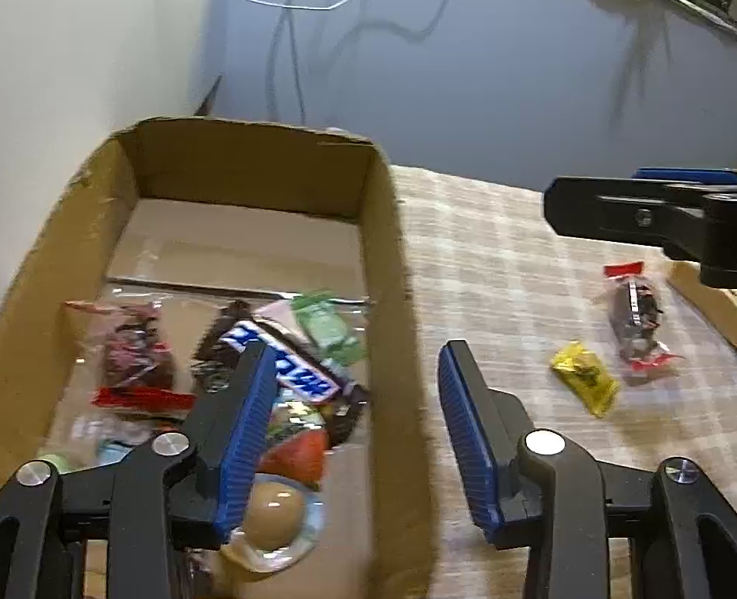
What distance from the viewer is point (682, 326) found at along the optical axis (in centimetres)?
31.8

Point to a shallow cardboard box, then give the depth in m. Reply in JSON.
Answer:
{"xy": [394, 259], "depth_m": 0.233}

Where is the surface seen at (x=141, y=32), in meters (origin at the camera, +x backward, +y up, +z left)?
(-0.362, 0.246, 0.217)

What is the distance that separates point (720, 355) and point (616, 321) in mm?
118

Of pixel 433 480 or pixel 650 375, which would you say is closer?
pixel 433 480

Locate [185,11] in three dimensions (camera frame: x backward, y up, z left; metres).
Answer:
(-0.458, 0.335, 0.219)

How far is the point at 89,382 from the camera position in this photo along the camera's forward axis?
8.14 inches

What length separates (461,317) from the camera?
28.7 cm

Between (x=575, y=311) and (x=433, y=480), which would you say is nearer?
(x=433, y=480)

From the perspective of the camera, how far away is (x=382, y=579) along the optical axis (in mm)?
174

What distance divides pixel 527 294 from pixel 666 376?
0.394 ft

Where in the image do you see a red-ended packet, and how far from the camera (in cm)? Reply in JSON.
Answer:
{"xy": [637, 317], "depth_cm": 27.9}

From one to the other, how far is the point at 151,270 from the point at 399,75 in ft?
1.971

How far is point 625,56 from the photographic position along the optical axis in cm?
65.6

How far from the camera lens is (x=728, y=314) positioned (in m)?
0.303

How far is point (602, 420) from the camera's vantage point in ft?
0.831

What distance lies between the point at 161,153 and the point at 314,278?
0.128 m

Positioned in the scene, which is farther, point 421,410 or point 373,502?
point 373,502

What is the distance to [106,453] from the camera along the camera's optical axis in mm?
182
